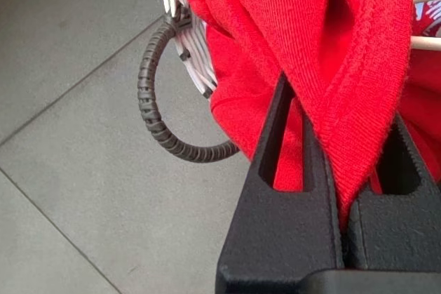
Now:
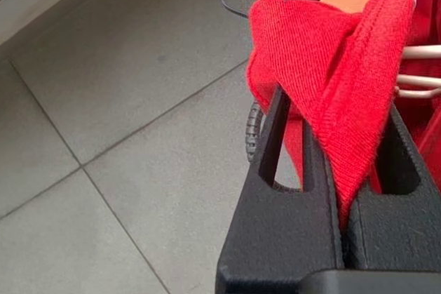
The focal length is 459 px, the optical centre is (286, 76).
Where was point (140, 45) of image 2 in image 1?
[35, 10]
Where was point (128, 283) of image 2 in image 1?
[60, 274]
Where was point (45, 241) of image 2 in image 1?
out of view
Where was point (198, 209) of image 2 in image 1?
[127, 186]
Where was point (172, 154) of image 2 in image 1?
[90, 129]
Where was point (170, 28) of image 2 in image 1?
out of view
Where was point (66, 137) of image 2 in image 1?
out of view
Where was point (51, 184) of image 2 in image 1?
out of view
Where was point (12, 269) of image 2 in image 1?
out of view
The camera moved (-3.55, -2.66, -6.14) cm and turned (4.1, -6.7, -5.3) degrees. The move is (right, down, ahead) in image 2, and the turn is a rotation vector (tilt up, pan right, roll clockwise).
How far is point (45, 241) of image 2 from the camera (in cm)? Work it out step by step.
In image 1: out of view, so can't triangulate
Estimated depth ≈ 91.8 cm
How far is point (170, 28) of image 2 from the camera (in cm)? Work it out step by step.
In image 1: out of view, so can't triangulate
Estimated depth ≈ 80.9 cm
